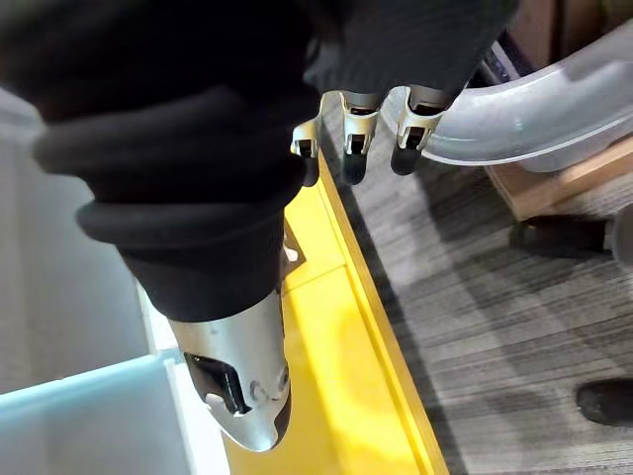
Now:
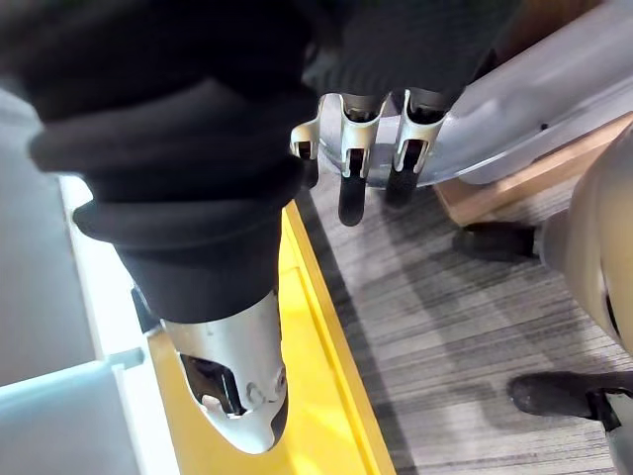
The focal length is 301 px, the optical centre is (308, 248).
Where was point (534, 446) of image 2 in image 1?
[604, 458]
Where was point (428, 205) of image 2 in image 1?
[482, 199]
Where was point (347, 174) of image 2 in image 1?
moved
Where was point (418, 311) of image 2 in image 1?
[472, 311]
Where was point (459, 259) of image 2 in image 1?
[517, 256]
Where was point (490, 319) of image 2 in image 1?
[553, 320]
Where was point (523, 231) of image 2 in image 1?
[592, 224]
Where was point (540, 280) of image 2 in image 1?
[611, 278]
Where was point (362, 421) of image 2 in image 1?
[416, 422]
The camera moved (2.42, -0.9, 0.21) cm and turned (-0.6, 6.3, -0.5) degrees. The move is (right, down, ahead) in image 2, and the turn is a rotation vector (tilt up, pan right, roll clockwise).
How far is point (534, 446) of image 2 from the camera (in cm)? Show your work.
In image 1: (604, 458)
Lens distortion: too large to triangulate
Depth ≈ 51.5 cm
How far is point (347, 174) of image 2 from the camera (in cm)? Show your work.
In image 1: it moved, so can't triangulate
Depth ≈ 14.3 cm
